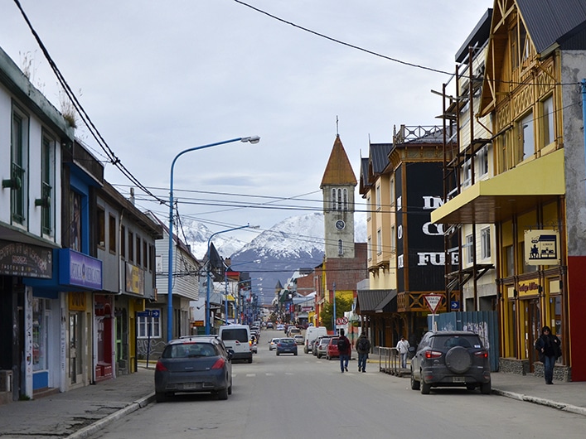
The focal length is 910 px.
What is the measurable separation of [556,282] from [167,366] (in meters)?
12.4

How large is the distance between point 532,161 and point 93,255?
13592 millimetres

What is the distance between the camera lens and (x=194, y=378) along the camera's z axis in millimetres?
22056

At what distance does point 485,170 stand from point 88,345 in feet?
58.3

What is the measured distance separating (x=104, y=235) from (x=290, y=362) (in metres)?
26.0

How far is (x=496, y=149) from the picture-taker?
3457 centimetres

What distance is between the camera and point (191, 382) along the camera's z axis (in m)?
22.1

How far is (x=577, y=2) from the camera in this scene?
28.3 m

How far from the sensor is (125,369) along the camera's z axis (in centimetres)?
3639

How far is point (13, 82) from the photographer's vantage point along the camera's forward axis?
1691 cm

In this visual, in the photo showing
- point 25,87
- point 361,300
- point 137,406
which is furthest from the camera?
point 361,300

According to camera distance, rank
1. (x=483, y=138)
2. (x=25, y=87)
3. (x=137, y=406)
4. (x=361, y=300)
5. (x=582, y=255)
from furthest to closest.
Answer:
(x=361, y=300)
(x=483, y=138)
(x=582, y=255)
(x=137, y=406)
(x=25, y=87)

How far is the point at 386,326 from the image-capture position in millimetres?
62680

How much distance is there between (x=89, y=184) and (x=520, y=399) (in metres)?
13.9

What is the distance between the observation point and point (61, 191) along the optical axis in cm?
2353

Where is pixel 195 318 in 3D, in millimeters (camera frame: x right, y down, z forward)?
(-8377, 8484, 77745)

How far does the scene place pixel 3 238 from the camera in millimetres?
18201

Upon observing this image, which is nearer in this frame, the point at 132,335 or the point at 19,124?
the point at 19,124

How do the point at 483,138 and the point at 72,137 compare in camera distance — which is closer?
the point at 72,137

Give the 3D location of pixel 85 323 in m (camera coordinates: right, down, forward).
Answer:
(-6.54, 3.28, 28.58)

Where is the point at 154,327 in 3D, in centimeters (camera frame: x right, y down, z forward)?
(-869, 679, 5696)

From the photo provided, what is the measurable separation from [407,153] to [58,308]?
32134mm

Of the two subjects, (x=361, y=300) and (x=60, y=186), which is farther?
(x=361, y=300)
